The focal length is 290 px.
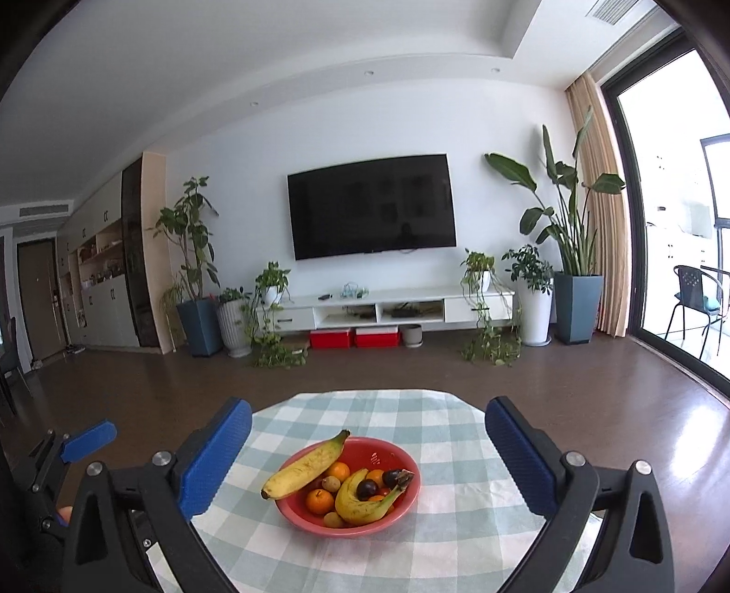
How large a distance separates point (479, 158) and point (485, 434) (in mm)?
2208

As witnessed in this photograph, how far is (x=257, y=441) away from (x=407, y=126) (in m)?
2.396

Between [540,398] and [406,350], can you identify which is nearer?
[540,398]

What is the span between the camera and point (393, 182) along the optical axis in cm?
211.4

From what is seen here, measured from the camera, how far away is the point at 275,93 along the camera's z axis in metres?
2.068

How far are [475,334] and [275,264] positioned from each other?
1797 millimetres

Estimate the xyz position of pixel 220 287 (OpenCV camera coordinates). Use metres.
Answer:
(-1.391, -0.104, 2.497)

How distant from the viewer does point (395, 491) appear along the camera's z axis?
0.836 ft

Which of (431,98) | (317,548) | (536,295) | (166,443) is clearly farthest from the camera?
(431,98)

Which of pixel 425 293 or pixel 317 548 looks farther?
pixel 425 293

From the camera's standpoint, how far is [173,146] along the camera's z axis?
7.757 feet

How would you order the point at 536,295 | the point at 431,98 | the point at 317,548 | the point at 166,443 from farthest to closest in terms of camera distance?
the point at 431,98
the point at 536,295
the point at 166,443
the point at 317,548

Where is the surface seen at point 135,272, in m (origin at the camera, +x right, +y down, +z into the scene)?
(-2.533, -0.320, 2.384)

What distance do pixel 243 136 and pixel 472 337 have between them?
281.8 cm

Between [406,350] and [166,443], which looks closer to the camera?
[166,443]

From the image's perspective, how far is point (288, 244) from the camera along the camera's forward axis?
7.784 ft

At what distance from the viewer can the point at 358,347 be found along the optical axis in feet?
7.371

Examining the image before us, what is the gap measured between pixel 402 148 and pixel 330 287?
1321mm

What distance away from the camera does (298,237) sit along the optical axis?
2.299 metres

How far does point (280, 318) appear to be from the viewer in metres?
2.146

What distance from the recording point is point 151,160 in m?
2.255

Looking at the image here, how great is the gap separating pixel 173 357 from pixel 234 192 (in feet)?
5.682

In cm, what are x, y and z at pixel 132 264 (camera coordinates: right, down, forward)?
(-257.4, -42.1, 237.5)
